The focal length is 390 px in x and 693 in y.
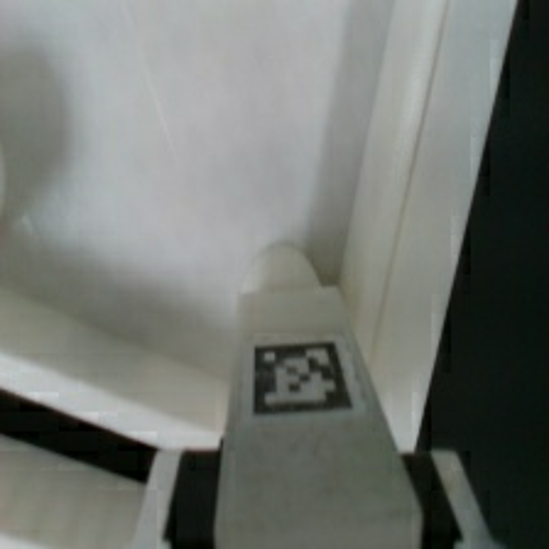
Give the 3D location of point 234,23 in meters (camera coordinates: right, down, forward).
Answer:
(-0.015, -0.048, 0.133)

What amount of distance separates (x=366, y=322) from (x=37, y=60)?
11.9 cm

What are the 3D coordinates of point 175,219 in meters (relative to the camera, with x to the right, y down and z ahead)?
(-0.037, -0.010, 0.140)

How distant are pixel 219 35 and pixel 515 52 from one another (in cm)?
11.0

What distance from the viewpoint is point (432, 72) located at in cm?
11.7

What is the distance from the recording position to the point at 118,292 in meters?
0.141

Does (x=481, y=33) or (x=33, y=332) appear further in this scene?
(x=33, y=332)

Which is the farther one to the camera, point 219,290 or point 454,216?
point 219,290

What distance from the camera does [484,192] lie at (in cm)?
15.2

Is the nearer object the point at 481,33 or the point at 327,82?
the point at 481,33

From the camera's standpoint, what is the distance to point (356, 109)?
0.464 ft

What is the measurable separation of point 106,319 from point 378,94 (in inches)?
4.29

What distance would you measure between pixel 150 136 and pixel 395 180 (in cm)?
8.3

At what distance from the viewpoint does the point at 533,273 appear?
15.9 centimetres

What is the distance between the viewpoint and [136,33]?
130 mm

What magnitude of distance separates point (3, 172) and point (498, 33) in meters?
0.161

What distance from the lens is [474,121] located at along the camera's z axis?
12.0 cm

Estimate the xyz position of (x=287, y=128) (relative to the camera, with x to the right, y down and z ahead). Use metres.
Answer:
(0.003, -0.029, 0.140)

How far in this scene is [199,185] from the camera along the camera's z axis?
0.139m

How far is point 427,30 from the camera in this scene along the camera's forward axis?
0.115 m

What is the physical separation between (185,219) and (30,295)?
0.057 metres
